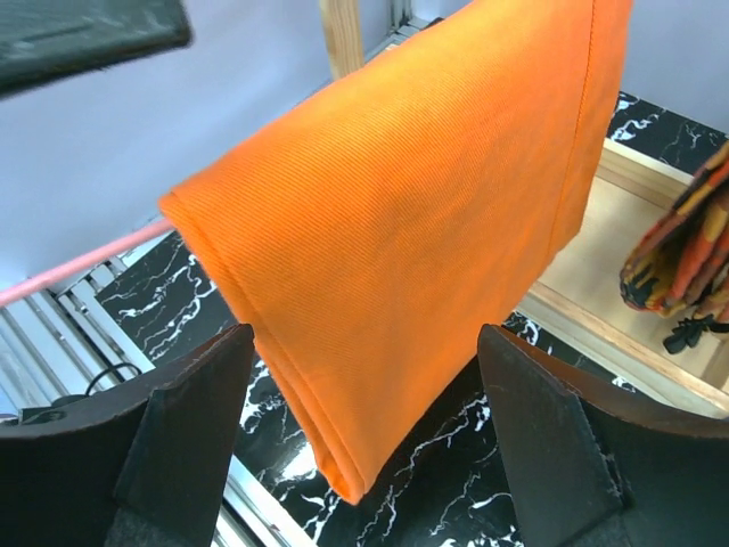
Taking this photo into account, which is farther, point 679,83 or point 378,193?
point 679,83

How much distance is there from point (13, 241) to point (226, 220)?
543mm

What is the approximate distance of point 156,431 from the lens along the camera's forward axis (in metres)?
0.084

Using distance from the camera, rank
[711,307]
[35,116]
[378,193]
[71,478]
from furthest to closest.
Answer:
[35,116] > [711,307] > [378,193] > [71,478]

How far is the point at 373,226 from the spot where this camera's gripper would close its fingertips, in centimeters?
4.8

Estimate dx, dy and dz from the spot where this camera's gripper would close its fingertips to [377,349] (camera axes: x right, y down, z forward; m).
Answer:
(0.006, 0.016, 0.072)

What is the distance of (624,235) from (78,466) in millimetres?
574

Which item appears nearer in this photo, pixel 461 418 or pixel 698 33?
pixel 461 418

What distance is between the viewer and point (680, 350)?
0.410 metres

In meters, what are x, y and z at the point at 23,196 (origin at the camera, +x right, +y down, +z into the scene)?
(-0.400, -0.095, 0.510)

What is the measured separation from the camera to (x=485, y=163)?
20.9cm

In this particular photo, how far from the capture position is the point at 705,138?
58.8 centimetres

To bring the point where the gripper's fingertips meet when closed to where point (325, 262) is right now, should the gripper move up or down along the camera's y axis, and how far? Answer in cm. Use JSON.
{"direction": "up", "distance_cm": 2.5}

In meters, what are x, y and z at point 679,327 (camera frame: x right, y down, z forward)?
(0.289, 0.046, 0.411)

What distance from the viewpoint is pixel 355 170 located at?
163 millimetres

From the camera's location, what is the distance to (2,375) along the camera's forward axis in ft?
1.653

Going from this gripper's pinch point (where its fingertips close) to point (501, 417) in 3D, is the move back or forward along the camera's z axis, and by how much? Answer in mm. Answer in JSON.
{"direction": "back", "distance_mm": 24}

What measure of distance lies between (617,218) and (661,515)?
54.5cm

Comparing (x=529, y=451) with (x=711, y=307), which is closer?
(x=529, y=451)

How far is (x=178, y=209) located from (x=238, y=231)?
0.019 m

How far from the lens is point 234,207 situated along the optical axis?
14.5 cm

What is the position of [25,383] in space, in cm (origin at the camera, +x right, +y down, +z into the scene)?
(-38.6, 11.8, 49.6)

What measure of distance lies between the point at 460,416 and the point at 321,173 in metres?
0.350

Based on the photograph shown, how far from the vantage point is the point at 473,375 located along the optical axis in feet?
1.510

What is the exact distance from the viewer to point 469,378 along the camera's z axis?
45.8 cm

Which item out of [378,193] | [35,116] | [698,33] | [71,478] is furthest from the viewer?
[698,33]

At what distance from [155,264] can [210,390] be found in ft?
1.671
